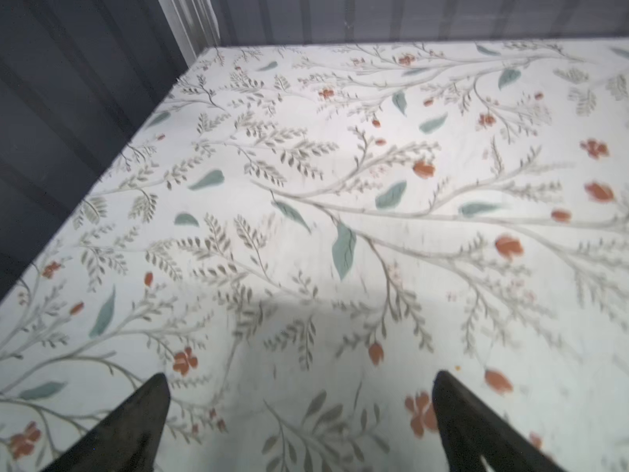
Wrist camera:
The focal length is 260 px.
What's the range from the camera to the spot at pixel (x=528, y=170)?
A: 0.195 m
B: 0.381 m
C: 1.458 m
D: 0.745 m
A
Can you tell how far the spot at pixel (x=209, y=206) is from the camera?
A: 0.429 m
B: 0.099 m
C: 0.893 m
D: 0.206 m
D
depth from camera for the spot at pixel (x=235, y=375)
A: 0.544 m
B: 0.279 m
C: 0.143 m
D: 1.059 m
C
